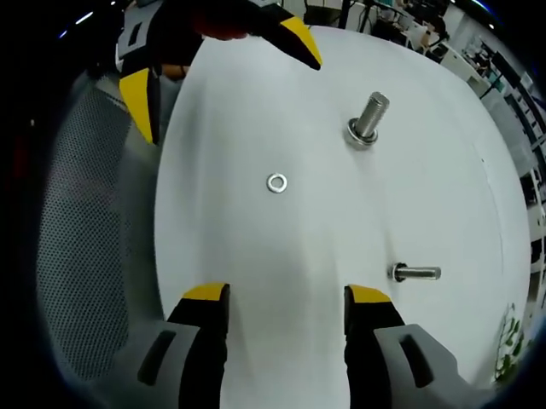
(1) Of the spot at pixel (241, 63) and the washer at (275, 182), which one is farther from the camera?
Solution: Farther: the spot at pixel (241, 63)
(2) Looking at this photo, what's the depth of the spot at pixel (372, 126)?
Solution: The spot at pixel (372, 126) sits about 14.6cm away.
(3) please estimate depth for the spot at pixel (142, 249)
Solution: Roughly 16.1cm.
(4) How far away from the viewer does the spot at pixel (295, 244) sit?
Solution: It's about 15.2cm away.
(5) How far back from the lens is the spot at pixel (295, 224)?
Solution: Roughly 15.6cm from the viewpoint.
